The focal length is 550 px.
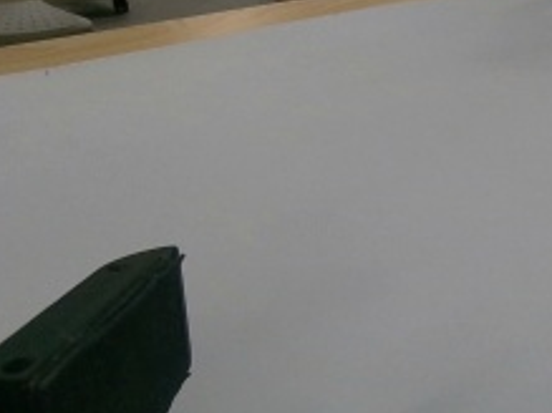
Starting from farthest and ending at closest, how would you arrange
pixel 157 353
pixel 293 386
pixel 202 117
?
pixel 202 117, pixel 293 386, pixel 157 353

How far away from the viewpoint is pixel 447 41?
396 millimetres

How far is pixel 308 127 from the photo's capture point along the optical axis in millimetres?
304

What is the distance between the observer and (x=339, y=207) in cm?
24.8

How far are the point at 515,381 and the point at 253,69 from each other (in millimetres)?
257

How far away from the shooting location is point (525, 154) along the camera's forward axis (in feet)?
0.904

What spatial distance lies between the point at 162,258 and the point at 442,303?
0.138 meters

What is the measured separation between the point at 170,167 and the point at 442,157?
0.136m

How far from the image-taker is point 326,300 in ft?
0.668

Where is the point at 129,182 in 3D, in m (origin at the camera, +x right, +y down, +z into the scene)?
(-0.065, -0.011, 0.269)

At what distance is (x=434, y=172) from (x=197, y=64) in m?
0.178

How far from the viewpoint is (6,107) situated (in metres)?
0.327

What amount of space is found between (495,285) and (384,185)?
7.7cm

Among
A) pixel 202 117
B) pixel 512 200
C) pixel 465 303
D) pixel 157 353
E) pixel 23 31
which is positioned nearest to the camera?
pixel 157 353

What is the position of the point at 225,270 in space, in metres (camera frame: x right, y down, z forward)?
(-0.019, 0.025, 0.220)

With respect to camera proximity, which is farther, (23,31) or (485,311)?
(23,31)

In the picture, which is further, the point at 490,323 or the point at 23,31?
the point at 23,31

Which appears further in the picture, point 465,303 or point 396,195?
point 396,195

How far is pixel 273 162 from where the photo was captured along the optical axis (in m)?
0.278

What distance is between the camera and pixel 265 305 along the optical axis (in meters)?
0.204

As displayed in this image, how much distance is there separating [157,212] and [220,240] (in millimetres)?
34

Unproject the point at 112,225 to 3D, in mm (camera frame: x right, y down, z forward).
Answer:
(-67, 8, 246)

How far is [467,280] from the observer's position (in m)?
0.207
